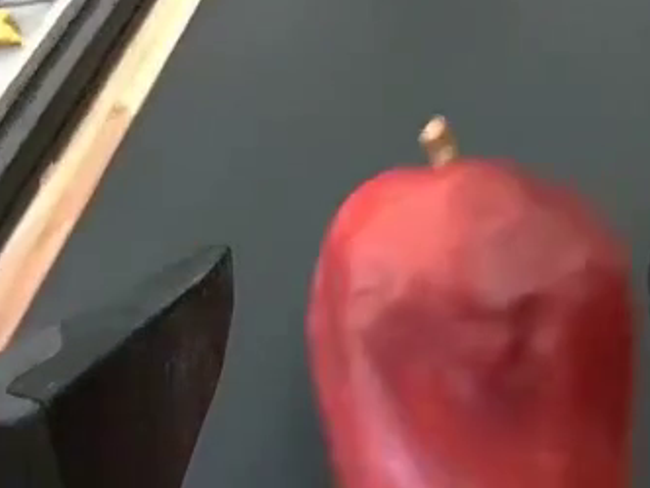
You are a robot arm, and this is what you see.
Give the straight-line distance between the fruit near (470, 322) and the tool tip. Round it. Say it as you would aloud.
One centimetre.
